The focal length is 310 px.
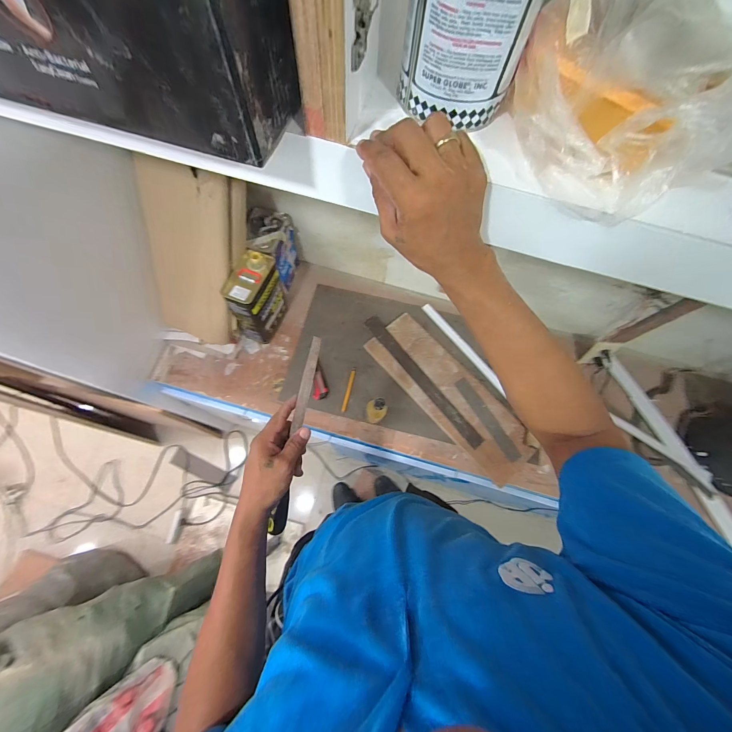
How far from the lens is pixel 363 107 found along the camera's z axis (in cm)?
30.0

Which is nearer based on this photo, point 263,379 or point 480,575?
point 480,575

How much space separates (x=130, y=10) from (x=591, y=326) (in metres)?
1.225

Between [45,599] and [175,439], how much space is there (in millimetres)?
714

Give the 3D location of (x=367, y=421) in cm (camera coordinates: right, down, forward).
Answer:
(0.3, 17.1, 95.7)

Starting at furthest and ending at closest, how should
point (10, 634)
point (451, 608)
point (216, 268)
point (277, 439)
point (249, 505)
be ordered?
1. point (10, 634)
2. point (216, 268)
3. point (277, 439)
4. point (249, 505)
5. point (451, 608)

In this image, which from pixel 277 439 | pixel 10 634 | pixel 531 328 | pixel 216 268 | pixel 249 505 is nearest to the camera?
pixel 531 328

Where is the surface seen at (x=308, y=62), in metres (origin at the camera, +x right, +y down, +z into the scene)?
(-0.043, -0.227, 0.233)

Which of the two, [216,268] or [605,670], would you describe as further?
[216,268]

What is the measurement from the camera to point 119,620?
104.8 centimetres

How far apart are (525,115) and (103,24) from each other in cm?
30.2

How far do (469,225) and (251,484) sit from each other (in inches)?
15.40

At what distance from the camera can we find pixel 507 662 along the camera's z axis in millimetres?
183

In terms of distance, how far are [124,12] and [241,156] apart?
9.2cm

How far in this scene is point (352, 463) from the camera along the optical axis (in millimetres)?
1785

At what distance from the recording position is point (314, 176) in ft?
1.063

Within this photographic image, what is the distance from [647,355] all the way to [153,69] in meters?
1.359

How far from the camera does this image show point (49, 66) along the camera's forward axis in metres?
0.234

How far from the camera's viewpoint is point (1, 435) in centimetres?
164.8

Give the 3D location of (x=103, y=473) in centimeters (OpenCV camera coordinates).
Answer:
(-136.5, 56.0, 162.6)

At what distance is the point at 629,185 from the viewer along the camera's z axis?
260mm

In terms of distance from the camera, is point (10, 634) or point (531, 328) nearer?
point (531, 328)

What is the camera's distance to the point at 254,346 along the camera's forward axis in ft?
3.470
